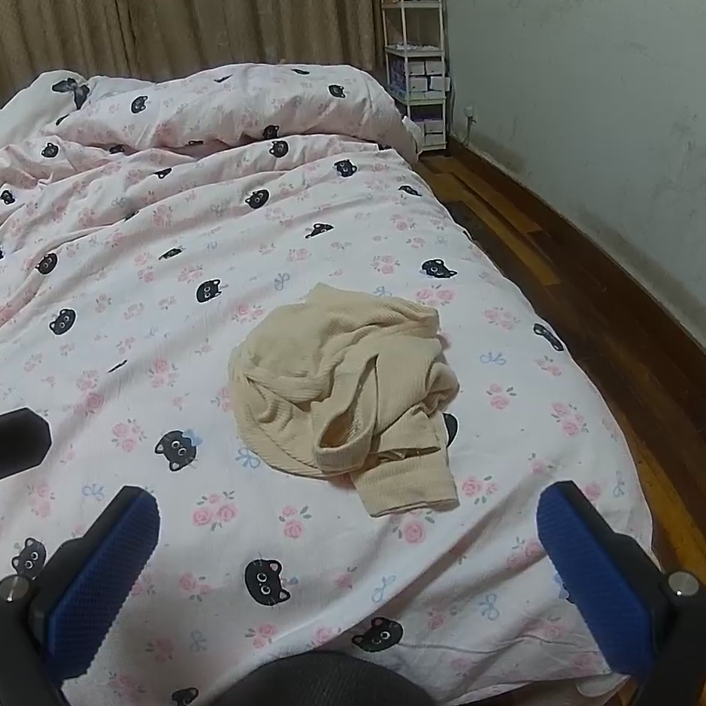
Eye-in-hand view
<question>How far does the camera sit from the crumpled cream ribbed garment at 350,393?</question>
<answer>28.3 centimetres</answer>
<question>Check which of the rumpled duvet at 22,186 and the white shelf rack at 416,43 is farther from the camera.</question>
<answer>the white shelf rack</answer>
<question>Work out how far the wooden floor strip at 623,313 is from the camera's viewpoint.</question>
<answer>106.3 centimetres</answer>
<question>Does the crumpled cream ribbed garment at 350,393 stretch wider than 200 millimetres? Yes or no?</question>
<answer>no</answer>
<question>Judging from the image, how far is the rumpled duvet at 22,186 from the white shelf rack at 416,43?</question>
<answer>172.4 centimetres</answer>
